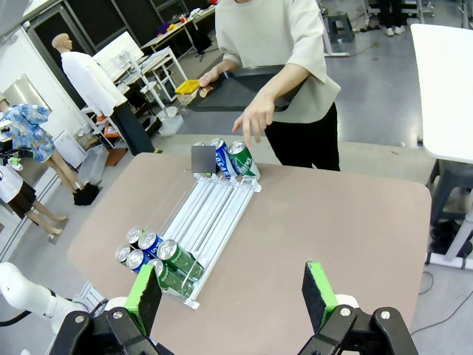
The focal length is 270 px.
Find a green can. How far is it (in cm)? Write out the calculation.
Location: (171, 253)
Opposite edges: (175, 268), (187, 251)
Span in the image = √((187 − 175)² + (268 − 251)²) = 21 px
True span ≈ 4.6 cm
Distance from the camera = focal length × true span / span in the image = 270 × 4.6 / 21 = 59.1 cm
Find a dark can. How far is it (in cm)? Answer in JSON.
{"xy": [122, 253], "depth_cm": 63.3}
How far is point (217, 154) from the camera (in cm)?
76.9
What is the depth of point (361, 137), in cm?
192.1
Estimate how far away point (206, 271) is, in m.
0.65
